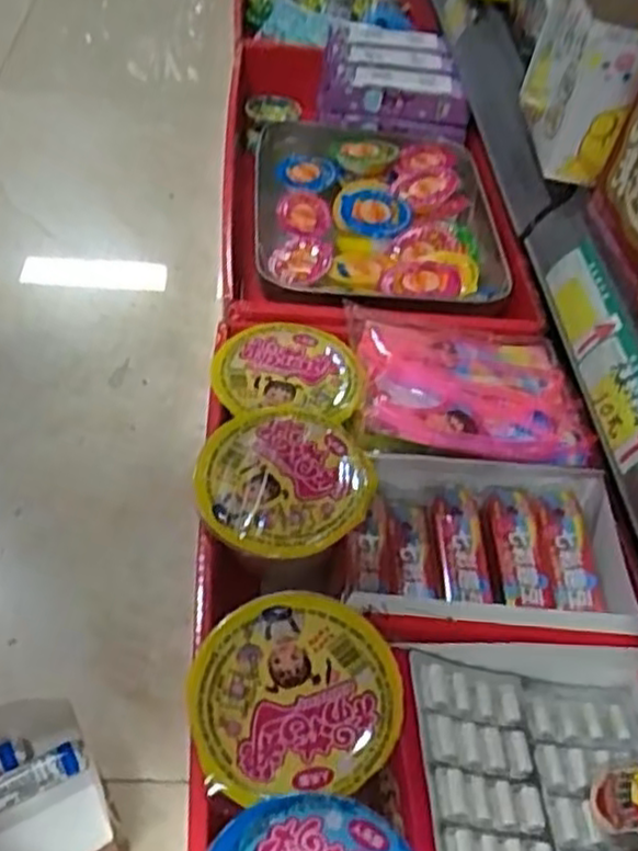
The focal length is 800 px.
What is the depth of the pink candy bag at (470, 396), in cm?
50.2
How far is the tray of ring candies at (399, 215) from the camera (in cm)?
69.7
